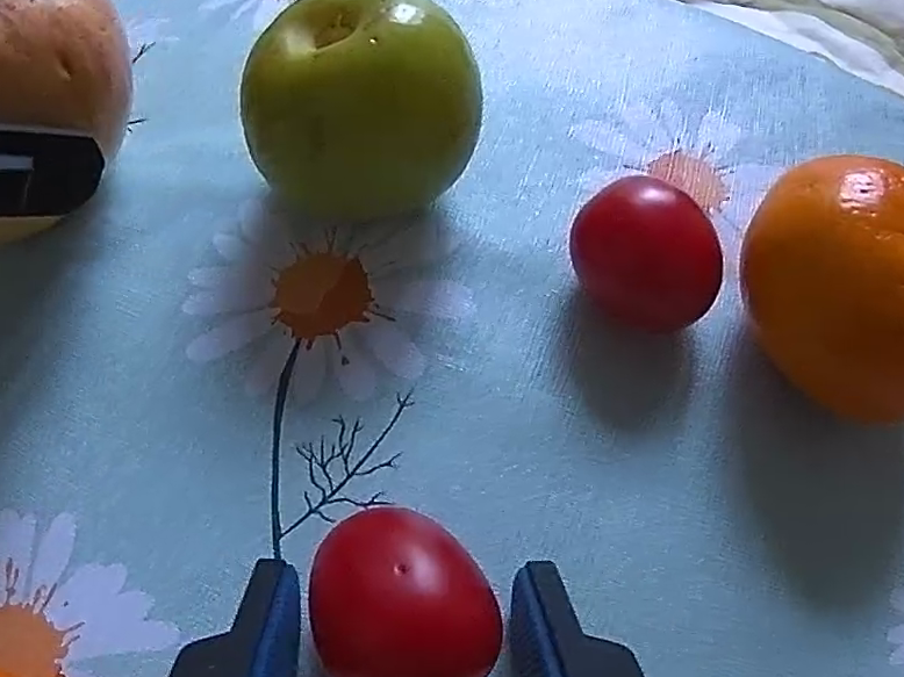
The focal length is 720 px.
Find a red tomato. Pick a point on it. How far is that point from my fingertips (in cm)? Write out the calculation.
Where the fingertips would meet: pixel (405, 602), depth ≈ 12.9 cm
Red tomato: pixel (404, 605), depth ≈ 10.4 cm
Forward = object depth - fingertip depth = 10.4 - 12.9 = -2.5 cm
Right of the fingertips ≈ 0.0 cm
Down from the fingertips ≈ -0.7 cm
Straight-line distance = √(forward² + right² + down²) = √((-2.5)² + 0.0² + (-0.7)²) = 2.6 cm
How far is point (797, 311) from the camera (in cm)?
12.2
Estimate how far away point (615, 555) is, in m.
0.130
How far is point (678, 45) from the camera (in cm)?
19.2
